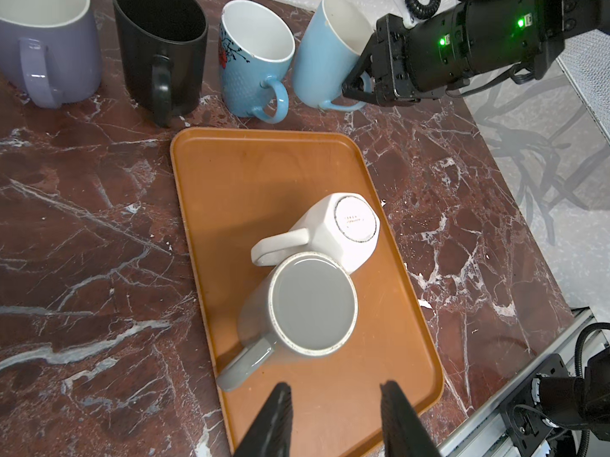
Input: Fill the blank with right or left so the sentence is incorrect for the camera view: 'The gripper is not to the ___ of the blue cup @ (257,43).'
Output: Right
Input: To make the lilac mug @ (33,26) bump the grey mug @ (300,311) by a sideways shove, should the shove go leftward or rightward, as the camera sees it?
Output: Rightward
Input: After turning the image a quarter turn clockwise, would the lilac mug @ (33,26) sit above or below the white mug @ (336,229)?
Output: Above
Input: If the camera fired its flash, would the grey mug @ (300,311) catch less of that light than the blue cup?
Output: No
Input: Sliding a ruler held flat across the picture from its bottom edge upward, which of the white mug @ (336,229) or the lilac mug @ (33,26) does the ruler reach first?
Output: The white mug
